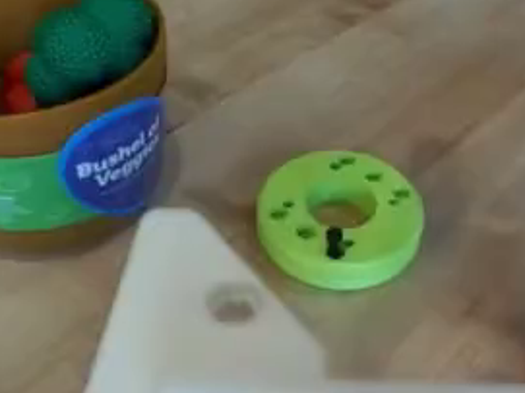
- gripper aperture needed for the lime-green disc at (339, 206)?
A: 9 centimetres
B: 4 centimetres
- A
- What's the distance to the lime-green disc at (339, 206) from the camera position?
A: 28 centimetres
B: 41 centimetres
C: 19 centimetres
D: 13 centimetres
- B
